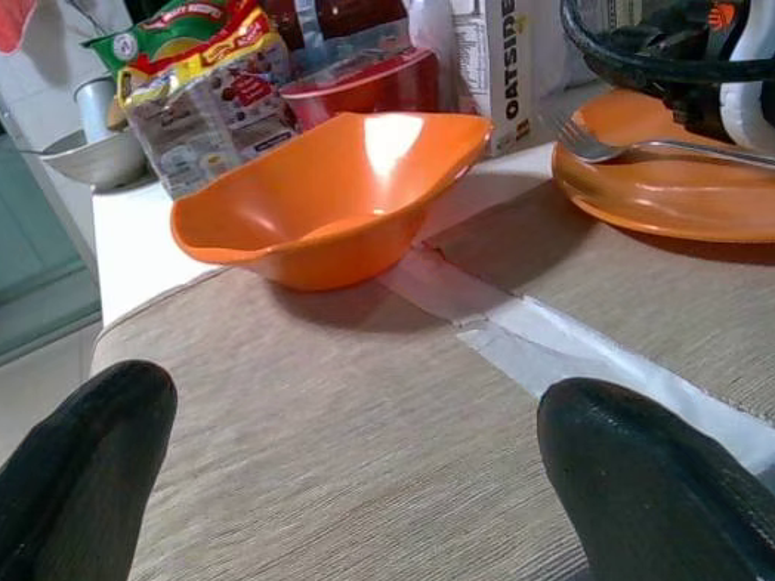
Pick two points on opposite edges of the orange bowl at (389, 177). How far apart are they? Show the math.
True size: about 16.7 cm
Edges: (227, 264), (489, 125)
Size in the image = sqrt((489 - 227)^2 + (264 - 125)^2) = 297 px
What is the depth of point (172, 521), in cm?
24.6
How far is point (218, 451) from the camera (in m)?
0.274
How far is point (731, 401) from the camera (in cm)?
20.9
